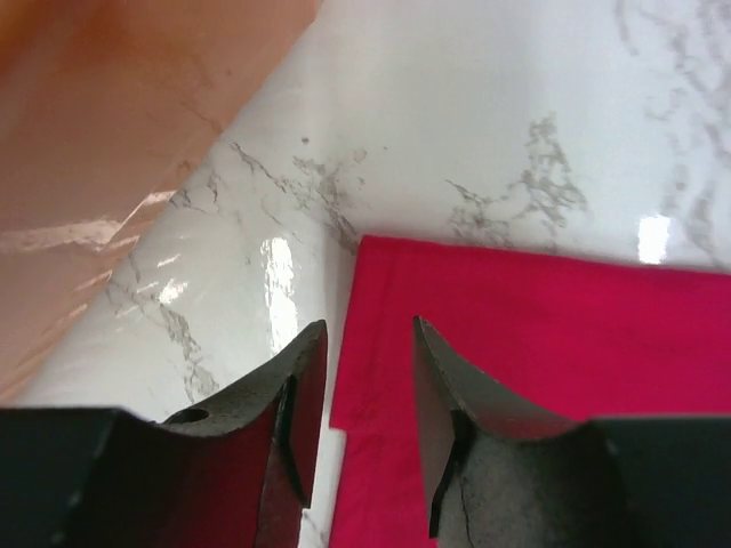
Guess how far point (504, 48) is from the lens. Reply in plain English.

About 7.8 inches.

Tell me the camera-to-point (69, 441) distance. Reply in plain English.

Around 1.3 inches.

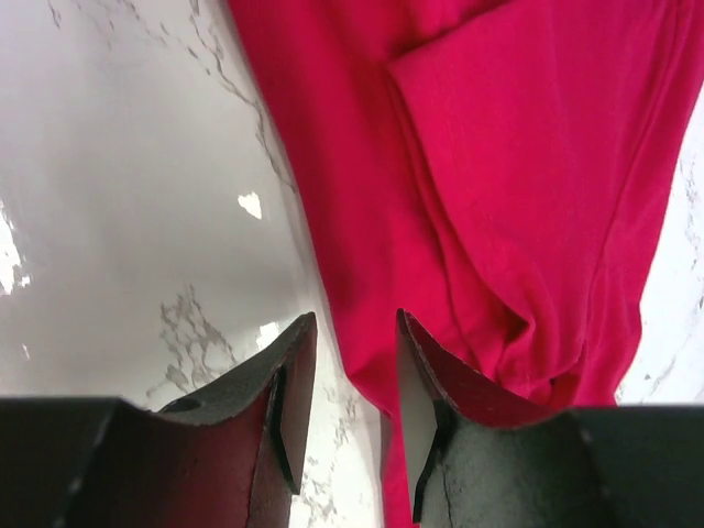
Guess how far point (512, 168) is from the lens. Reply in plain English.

About 7.1 inches.

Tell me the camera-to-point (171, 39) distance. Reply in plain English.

Around 4.3 inches.

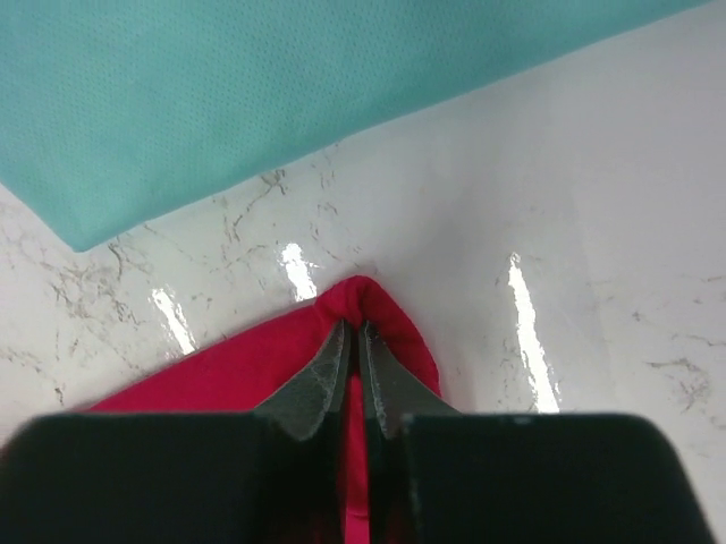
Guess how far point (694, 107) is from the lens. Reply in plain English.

About 4.5 inches.

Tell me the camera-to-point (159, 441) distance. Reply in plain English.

Around 1.3 inches.

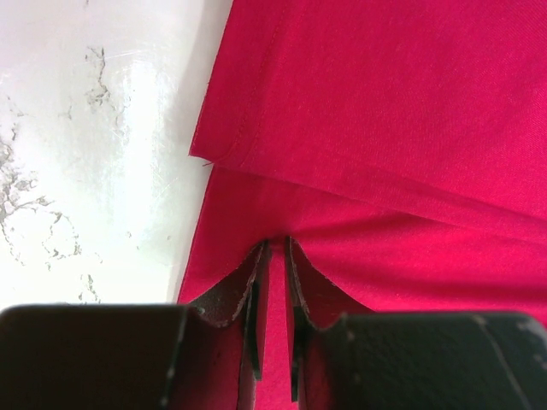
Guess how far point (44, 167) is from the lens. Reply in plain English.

About 4.8 inches.

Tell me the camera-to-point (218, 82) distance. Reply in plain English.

Around 4.8 inches.

